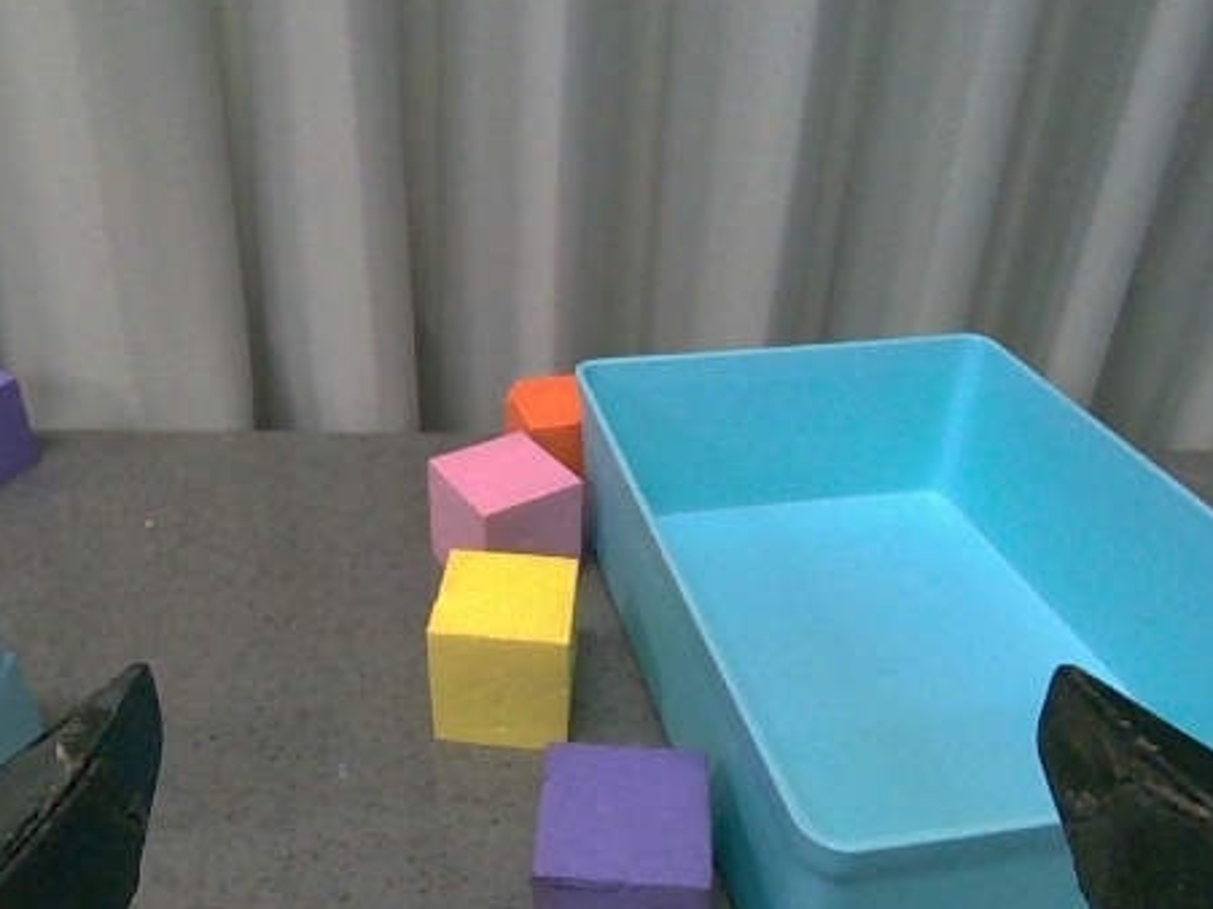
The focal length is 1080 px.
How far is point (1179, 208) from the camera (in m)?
0.645
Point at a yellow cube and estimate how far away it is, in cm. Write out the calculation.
Location: (504, 603)
Opposite edges: (495, 742), (506, 554)
Apparent size = √((506 − 495)² + (742 − 554)²) = 188 px
True size ≈ 7.9 cm
Distance from the camera = focal length × true size / apparent size = 1080 × 7.9 / 188 = 45.4 cm
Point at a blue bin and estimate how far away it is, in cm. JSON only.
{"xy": [862, 541], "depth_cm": 58.5}
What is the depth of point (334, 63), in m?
0.586
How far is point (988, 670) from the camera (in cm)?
49.4
